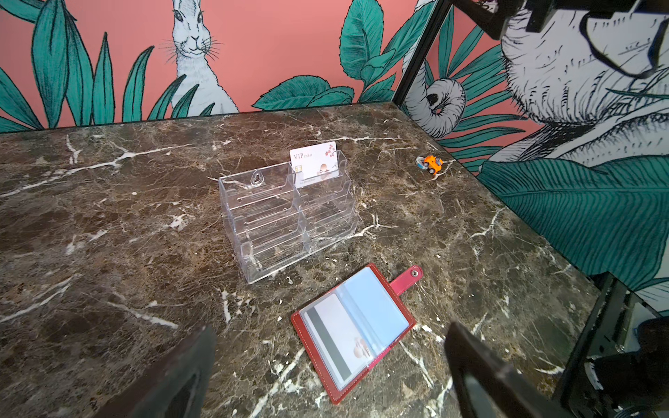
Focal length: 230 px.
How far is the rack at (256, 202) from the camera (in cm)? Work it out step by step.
Real span ≈ 14.3 cm
Opposite edges: (279, 163), (300, 259)
Apparent span = √((300 - 279)² + (259 - 163)²) = 98 px
Depth = focal length · real span / apparent span = 230 · 14.3 / 98 = 33.6 cm
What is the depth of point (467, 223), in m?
0.53
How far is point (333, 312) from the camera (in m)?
0.32
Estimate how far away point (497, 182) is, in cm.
69.2
